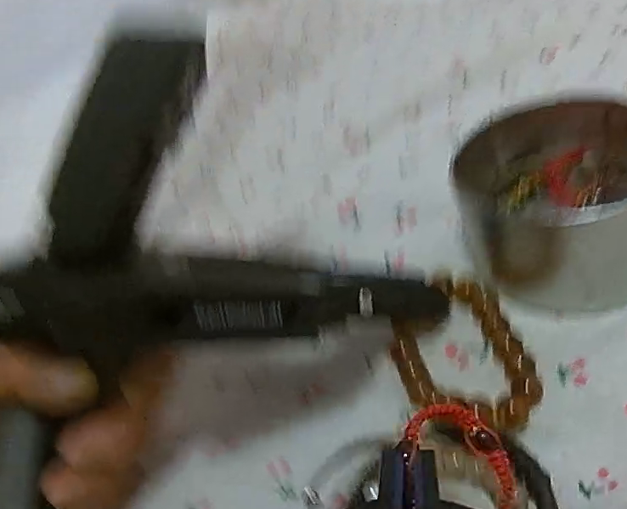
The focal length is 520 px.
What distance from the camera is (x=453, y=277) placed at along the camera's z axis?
23.3cm

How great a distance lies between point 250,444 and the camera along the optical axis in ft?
0.720

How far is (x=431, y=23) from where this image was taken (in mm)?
521

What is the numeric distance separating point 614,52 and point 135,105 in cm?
33.1

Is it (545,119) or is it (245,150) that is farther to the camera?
(245,150)

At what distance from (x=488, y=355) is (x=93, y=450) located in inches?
6.39

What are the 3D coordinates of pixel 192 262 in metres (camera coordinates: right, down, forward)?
(-0.039, 0.002, 0.168)

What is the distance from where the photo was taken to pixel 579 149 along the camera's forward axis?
0.770ft

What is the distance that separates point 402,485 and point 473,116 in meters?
0.281

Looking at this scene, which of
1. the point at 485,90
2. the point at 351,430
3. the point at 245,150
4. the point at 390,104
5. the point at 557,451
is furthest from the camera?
the point at 245,150

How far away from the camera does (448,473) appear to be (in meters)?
0.164

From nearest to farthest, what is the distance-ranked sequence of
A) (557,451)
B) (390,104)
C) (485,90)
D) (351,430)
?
(557,451)
(351,430)
(485,90)
(390,104)

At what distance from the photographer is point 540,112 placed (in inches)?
9.43

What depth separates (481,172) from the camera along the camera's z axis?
23.8cm

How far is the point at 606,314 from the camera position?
0.582ft

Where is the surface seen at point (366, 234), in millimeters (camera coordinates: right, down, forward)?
(30, -11, 295)

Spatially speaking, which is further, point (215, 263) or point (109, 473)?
point (109, 473)

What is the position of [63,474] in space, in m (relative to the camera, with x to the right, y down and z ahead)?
(-0.107, 0.084, 0.185)

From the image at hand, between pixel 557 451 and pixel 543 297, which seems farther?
pixel 543 297

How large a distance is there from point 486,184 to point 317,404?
0.420 ft

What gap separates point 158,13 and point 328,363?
0.789 meters

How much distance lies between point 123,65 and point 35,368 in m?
0.105

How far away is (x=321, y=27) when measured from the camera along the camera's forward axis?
61.3cm
